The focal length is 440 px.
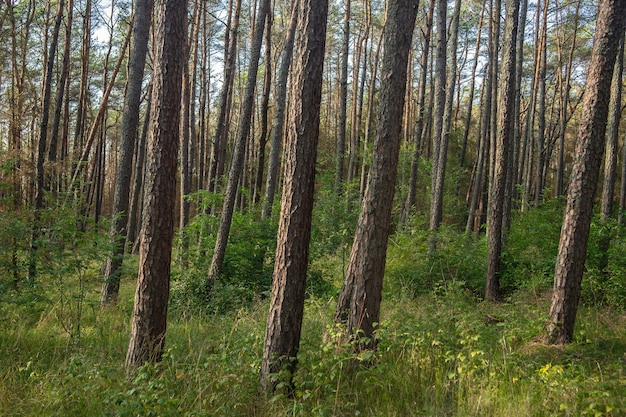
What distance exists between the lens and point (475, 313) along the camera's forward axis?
21.9ft

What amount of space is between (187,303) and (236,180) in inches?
106

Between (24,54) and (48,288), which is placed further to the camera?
(24,54)

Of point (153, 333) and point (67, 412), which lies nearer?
point (67, 412)

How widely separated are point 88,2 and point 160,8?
13.7 metres

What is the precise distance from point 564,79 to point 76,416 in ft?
86.9

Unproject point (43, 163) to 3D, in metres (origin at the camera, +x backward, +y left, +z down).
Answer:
(-9.33, 5.74, -0.96)

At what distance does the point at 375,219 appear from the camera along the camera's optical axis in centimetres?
479

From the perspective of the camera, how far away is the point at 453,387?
423 cm

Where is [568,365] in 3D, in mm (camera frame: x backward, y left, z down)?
(-4688, -2734, 1680)

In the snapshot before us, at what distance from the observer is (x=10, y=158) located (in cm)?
797

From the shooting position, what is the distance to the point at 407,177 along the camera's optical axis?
21500 mm

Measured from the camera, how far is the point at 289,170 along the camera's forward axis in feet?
13.9

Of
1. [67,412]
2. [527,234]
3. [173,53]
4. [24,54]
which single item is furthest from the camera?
[24,54]

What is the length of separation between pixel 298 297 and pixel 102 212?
100 feet

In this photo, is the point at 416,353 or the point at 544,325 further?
the point at 544,325

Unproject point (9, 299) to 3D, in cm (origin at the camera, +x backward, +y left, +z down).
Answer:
(-572, 396, 119)

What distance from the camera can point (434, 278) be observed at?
937 cm

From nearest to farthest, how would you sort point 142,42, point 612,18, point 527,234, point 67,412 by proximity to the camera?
point 67,412
point 612,18
point 142,42
point 527,234

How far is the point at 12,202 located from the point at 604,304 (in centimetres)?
1046

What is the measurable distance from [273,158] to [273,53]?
15.8 m

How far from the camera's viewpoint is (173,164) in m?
4.73

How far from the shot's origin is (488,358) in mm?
4574
